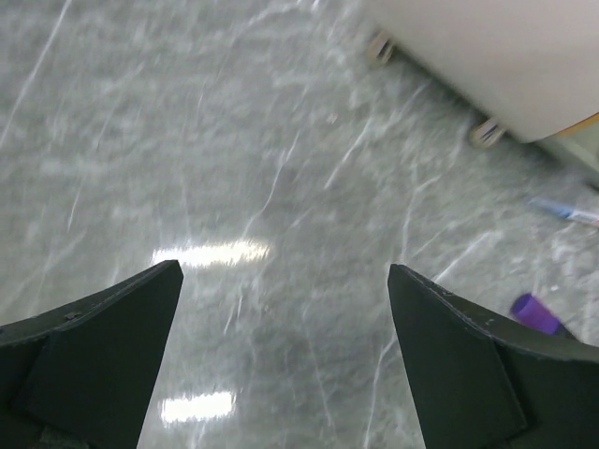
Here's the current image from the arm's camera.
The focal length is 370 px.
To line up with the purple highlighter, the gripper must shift right.
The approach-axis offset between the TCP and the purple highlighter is 61 millimeters.
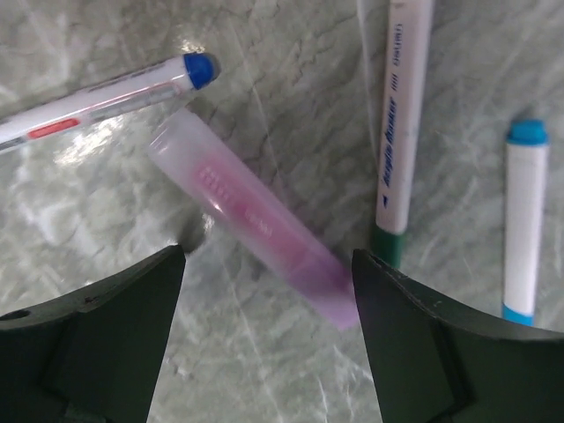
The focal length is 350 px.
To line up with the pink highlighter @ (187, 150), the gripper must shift left.
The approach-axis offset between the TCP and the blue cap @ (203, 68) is 26 millimeters.
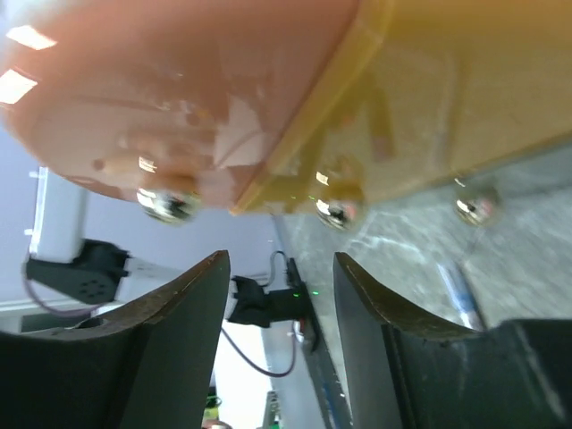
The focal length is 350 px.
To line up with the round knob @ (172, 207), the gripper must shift left.
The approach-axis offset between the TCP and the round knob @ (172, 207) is 9 millimeters.
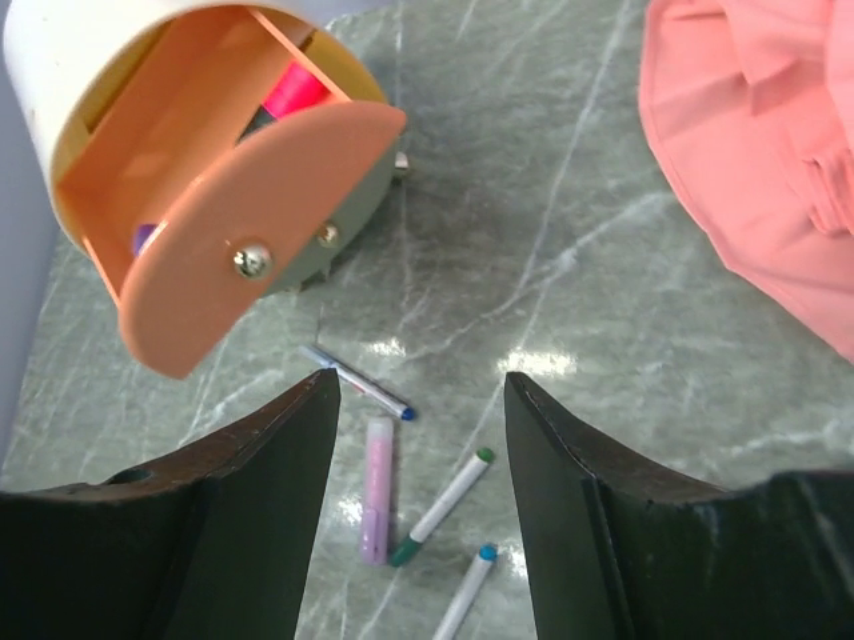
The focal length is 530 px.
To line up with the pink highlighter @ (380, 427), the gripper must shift left.
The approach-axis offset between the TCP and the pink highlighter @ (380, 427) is 131 millimeters.
